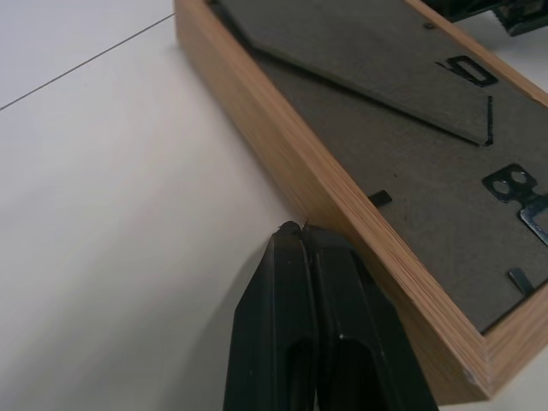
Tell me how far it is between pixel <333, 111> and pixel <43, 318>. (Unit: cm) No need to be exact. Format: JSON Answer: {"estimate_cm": 10}
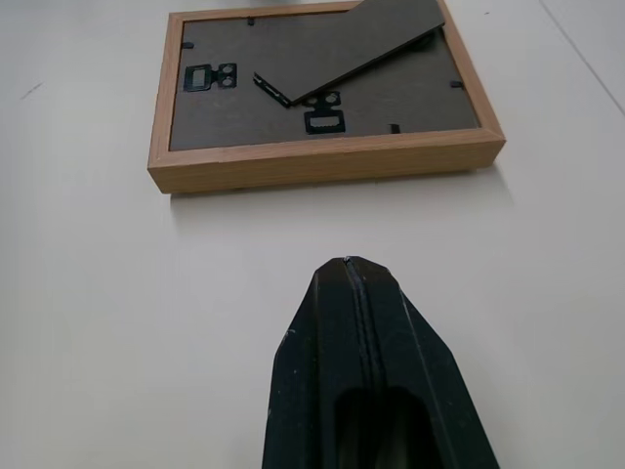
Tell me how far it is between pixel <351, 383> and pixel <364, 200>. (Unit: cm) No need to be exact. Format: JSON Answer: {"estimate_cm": 14}
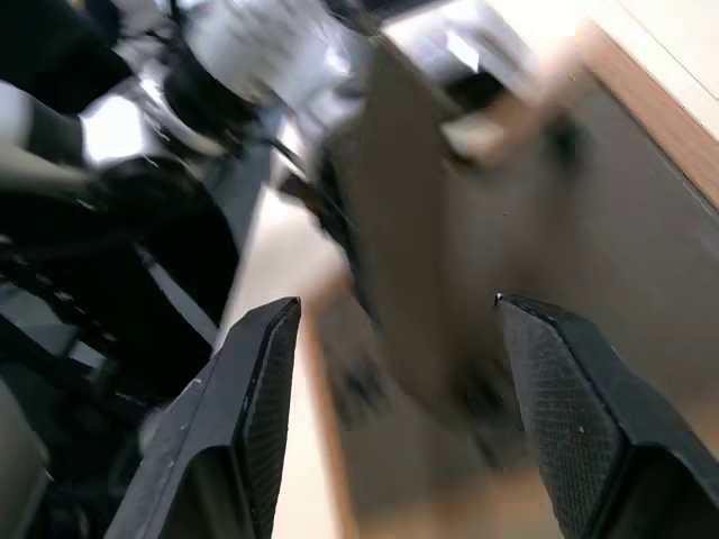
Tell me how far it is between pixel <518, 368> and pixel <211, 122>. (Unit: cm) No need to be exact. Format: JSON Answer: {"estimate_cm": 25}
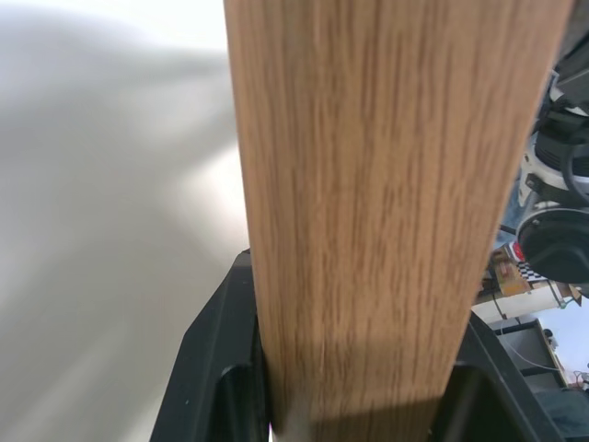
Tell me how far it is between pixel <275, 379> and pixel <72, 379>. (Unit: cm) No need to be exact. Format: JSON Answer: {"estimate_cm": 11}
